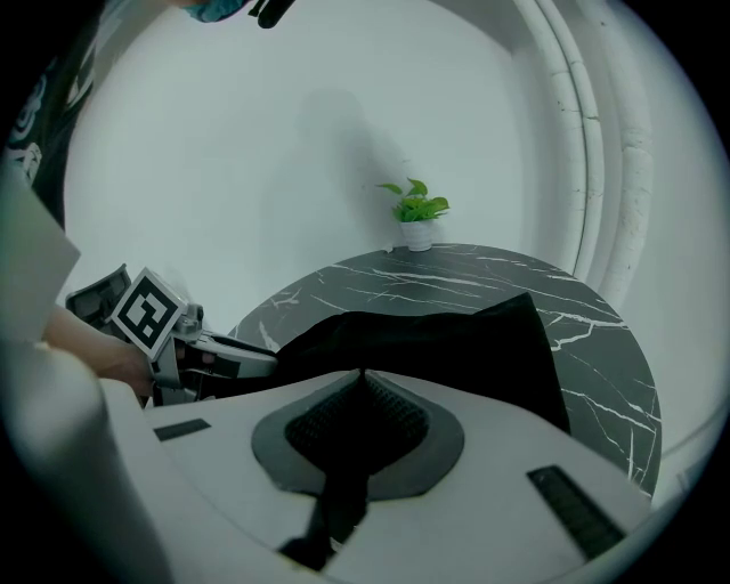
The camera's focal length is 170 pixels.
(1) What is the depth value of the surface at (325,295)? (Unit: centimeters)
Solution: 41.3 centimeters
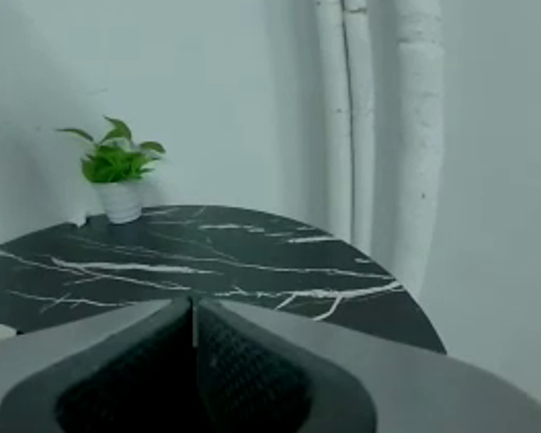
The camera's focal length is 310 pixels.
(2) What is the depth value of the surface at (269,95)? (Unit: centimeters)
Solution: 89.7 centimeters
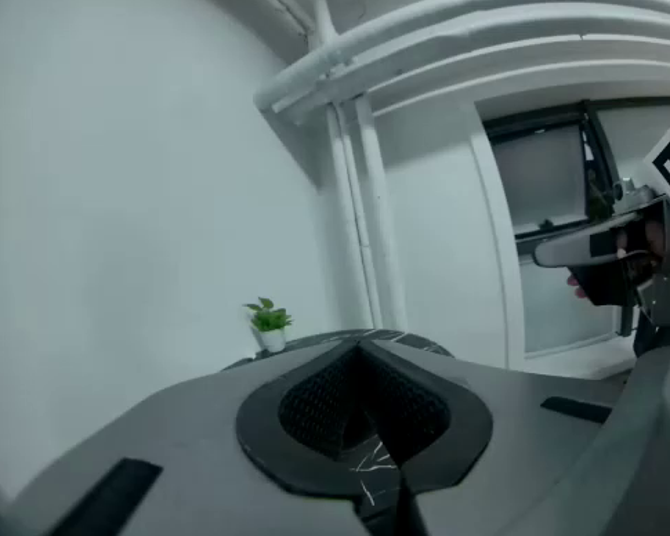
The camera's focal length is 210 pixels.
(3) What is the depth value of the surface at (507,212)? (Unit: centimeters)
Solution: 86.8 centimeters
